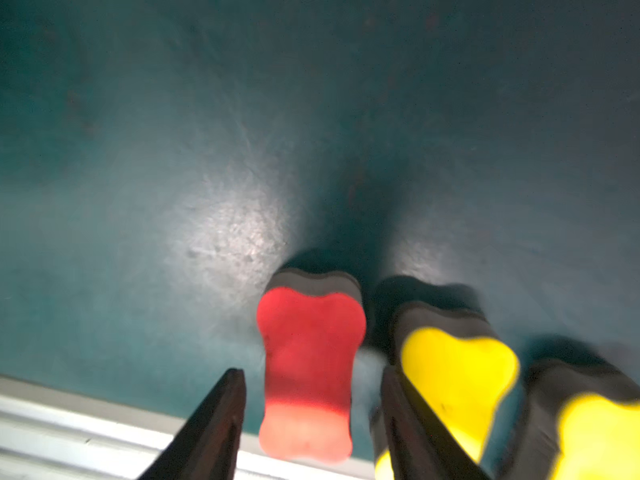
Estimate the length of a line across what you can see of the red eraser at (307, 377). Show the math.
Real size ≈ 6.8 cm
Edge pixels: (302, 458), (314, 274)
Size in the image = √((314 - 302)² + (458 - 274)²) = 184 px
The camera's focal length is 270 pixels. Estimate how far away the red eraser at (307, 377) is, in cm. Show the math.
Distance = focal length × real size / size in the image = 270 × 6.8 / 184 = 10.0 cm
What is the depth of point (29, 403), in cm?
14.2
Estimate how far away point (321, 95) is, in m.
0.09
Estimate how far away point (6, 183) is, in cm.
11.2
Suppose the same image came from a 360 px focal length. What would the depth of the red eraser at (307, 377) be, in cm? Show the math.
Distance = focal length × real size / size in the image = 360 × 6.8 / 184 = 13.3 cm
